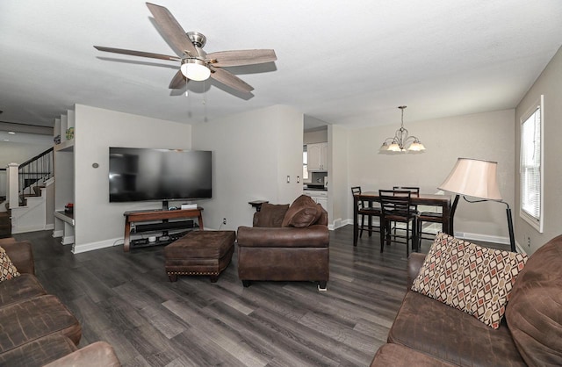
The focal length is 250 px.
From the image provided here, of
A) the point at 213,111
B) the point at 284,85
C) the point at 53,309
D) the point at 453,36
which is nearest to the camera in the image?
the point at 53,309

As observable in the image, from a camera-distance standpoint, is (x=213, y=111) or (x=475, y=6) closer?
(x=475, y=6)

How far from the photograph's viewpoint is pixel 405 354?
109cm

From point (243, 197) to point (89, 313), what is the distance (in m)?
2.80

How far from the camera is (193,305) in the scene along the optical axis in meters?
2.43

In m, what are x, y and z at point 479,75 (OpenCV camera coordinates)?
(2.36, -1.28, 2.96)

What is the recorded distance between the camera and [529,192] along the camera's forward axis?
11.3 ft

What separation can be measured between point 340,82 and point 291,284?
2.56 meters

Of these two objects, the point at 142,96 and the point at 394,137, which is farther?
the point at 394,137

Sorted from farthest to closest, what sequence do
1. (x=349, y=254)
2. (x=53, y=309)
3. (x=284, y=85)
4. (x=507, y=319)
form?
(x=349, y=254)
(x=284, y=85)
(x=53, y=309)
(x=507, y=319)

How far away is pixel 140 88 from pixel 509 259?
4.22m

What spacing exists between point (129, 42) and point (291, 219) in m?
2.29

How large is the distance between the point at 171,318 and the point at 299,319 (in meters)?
1.14

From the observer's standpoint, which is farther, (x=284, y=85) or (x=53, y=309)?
(x=284, y=85)

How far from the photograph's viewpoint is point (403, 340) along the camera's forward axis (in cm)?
124

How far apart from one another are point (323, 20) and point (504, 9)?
1282 mm

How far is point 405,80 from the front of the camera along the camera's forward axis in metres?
3.10

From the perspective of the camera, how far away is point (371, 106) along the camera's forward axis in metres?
4.32

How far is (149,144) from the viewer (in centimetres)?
511

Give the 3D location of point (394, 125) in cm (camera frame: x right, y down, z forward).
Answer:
(260, -134, 569)

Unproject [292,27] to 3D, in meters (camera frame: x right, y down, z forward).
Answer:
(0.10, -1.26, 2.00)

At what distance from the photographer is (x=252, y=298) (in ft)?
8.41

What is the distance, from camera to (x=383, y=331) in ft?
6.59
